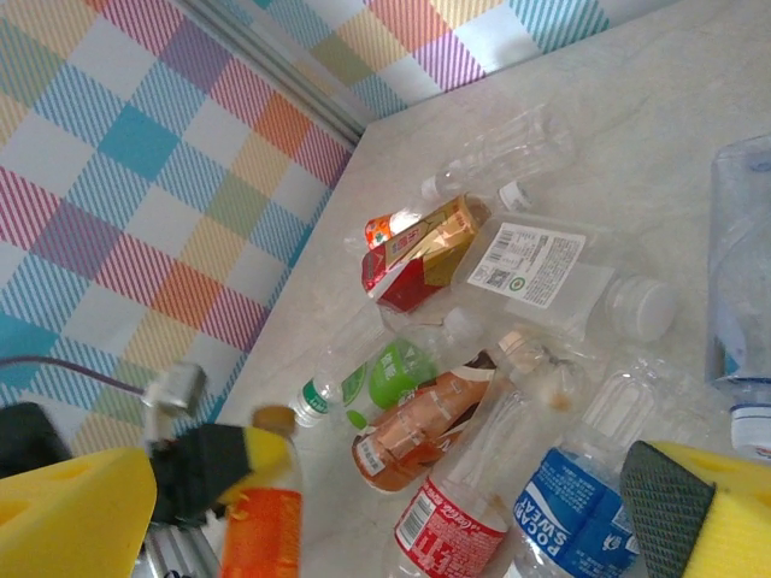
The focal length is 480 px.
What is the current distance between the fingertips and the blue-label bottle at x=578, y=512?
It measures 19.2 centimeters.
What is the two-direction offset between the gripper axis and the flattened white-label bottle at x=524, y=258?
The in-plane displacement from the gripper axis to the flattened white-label bottle at x=524, y=258 amounts to 10.8 centimeters to the right and 6.6 centimeters down.
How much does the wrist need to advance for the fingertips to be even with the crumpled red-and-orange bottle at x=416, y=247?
Estimated 35.8 centimeters.
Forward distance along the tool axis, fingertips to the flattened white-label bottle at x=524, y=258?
Still 27.0 centimeters.
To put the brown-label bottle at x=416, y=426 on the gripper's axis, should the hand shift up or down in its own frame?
For pointing at the brown-label bottle at x=416, y=426, the required vertical shift in the gripper frame is down.
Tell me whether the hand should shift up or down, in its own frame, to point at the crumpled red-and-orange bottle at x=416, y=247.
For pointing at the crumpled red-and-orange bottle at x=416, y=247, the required vertical shift in gripper coordinates is down.
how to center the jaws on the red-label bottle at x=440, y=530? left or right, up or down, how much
Move 3.5 centimeters to the right and 19.1 centimeters down.
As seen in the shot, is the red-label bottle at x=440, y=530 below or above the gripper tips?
The red-label bottle at x=440, y=530 appears below the gripper tips in the shot.
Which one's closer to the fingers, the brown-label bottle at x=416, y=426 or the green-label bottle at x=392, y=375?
The brown-label bottle.
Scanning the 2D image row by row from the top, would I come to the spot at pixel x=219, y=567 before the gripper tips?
No.
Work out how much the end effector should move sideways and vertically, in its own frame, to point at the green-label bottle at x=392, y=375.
In the gripper frame, pointing the fingers straight at the green-label bottle at x=392, y=375 calls for a shift of 0.8 centimeters to the right and 17.0 centimeters down.
